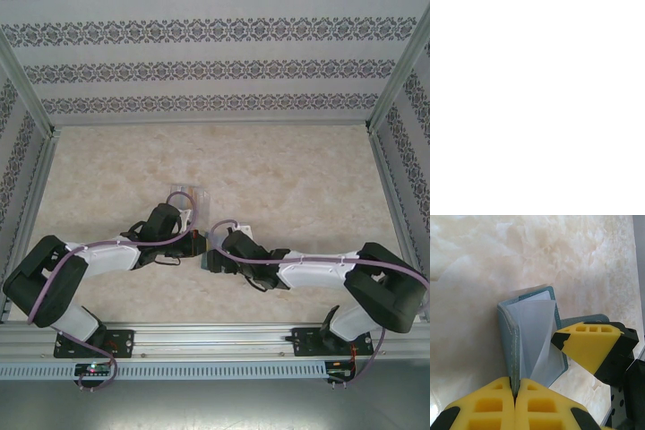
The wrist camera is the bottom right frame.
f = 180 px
distance from fingertips to the card holder seen at <530, 331> = 0.079 metres
